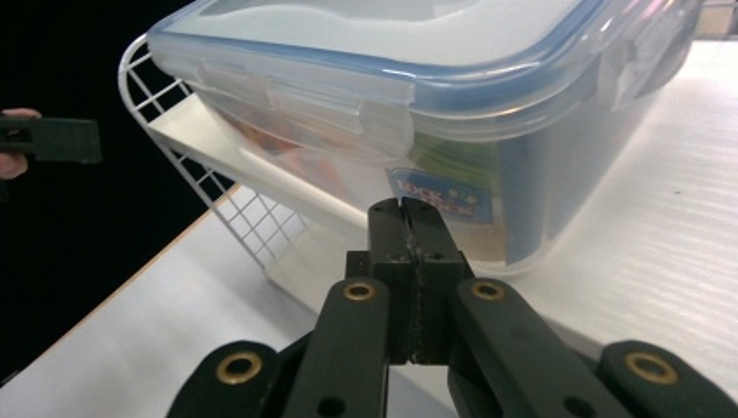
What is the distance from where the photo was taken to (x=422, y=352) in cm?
8.0

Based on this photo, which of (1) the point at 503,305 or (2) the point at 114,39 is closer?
(1) the point at 503,305

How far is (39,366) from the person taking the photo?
0.438 meters

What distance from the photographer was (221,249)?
0.480 meters

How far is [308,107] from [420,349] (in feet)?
0.195

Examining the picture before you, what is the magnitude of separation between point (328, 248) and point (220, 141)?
20.2 centimetres

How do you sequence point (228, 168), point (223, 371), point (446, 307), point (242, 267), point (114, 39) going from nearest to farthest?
point (223, 371) → point (446, 307) → point (228, 168) → point (242, 267) → point (114, 39)

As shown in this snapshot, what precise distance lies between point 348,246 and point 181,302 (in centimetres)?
21.3

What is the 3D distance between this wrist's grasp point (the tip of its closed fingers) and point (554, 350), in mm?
62

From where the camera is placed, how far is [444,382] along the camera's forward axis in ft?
0.907

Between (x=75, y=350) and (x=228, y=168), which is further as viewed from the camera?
(x=75, y=350)

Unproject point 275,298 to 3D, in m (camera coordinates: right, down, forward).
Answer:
(-0.097, 0.095, 0.398)

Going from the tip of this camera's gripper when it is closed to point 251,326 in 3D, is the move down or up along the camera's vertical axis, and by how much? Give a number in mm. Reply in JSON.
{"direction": "down", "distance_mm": 113}

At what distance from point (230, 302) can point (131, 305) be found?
148mm

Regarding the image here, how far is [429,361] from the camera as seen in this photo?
80 millimetres

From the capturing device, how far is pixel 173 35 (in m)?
0.157

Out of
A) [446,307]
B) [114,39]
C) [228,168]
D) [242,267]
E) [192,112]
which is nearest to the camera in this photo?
[446,307]

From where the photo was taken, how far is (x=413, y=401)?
0.941ft

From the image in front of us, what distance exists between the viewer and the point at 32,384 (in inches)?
16.62

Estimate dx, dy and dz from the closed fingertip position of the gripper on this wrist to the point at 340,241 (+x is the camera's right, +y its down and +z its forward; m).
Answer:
(-0.039, 0.028, 0.292)

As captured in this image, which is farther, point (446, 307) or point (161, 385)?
point (161, 385)

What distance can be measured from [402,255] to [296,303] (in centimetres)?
32.7

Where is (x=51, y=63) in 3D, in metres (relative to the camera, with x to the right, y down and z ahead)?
(-0.643, -0.294, 0.763)

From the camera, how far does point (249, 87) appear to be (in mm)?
104

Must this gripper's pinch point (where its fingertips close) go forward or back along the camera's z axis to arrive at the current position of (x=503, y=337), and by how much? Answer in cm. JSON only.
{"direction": "back", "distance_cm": 5.6}

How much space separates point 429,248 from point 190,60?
0.383ft

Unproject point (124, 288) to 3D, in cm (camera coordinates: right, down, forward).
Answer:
(-31.8, 10.4, 49.0)
